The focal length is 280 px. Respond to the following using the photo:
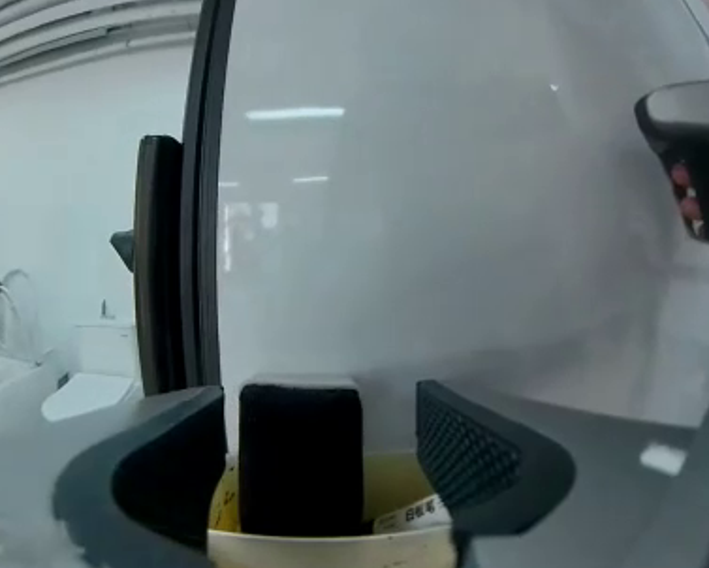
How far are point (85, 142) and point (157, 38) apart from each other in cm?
80.8

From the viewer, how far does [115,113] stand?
116.4cm

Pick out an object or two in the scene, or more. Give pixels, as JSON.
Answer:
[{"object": "black eraser", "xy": [299, 461]}]

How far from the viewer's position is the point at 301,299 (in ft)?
0.476

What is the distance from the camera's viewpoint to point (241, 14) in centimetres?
11.3

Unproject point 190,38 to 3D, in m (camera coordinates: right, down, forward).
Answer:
(-0.998, -1.530, 1.190)

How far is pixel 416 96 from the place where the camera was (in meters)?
0.147

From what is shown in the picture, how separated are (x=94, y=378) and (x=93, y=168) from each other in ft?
4.088

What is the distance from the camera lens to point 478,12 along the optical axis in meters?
0.148

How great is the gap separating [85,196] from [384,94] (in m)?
1.950

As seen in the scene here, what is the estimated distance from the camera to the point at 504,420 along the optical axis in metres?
0.060

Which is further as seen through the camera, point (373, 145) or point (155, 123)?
point (155, 123)

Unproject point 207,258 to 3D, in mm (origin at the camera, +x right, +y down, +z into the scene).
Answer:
(-74, -11, 131)

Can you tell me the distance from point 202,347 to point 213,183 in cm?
8.6

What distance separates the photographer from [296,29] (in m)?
0.123

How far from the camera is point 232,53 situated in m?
0.116

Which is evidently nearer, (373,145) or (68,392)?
(373,145)

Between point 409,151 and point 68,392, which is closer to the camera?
point 409,151
